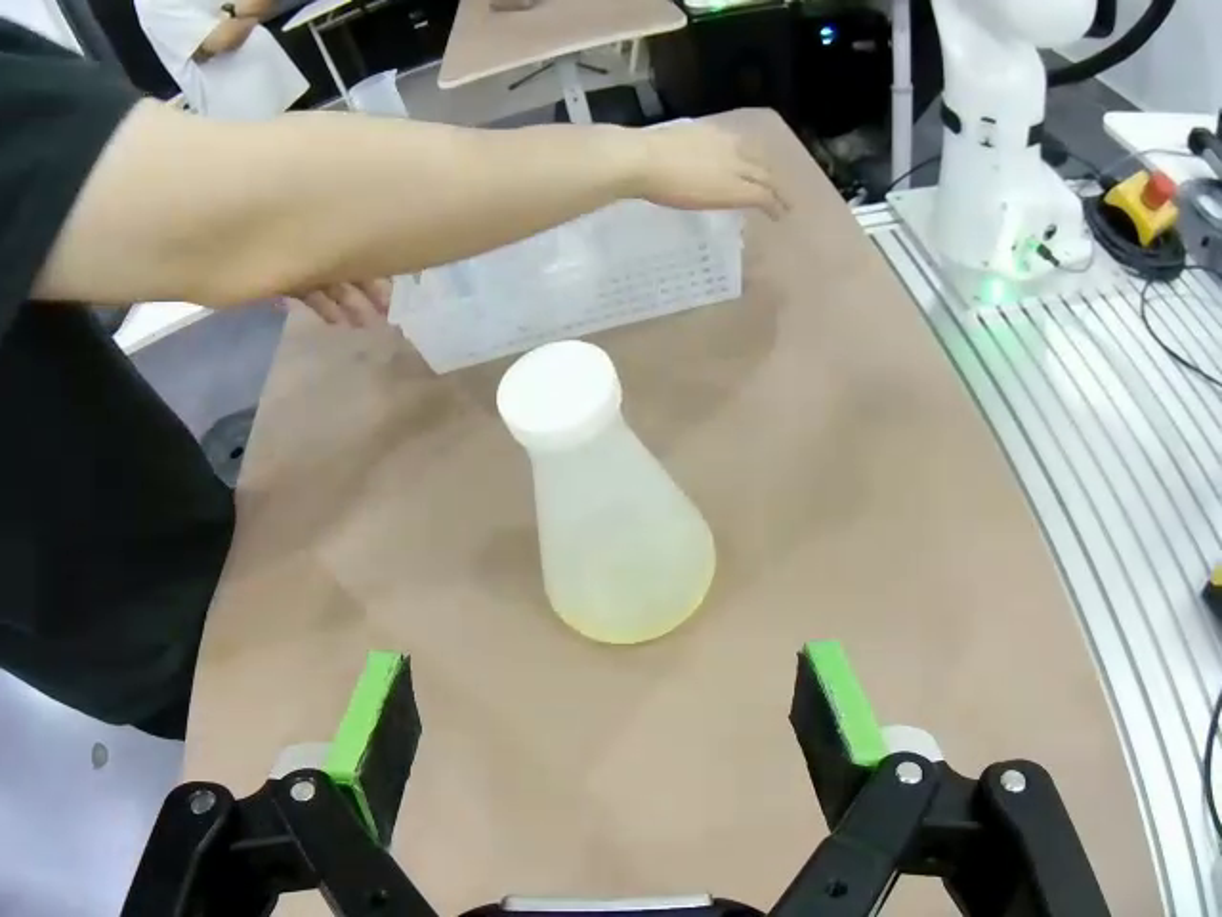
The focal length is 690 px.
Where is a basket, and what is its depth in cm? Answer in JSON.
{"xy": [631, 262], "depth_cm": 50.0}
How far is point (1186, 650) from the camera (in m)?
0.403
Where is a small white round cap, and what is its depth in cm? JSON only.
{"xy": [558, 396], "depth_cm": 27.9}
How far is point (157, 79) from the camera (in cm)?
339.6
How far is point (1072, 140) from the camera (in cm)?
192.1
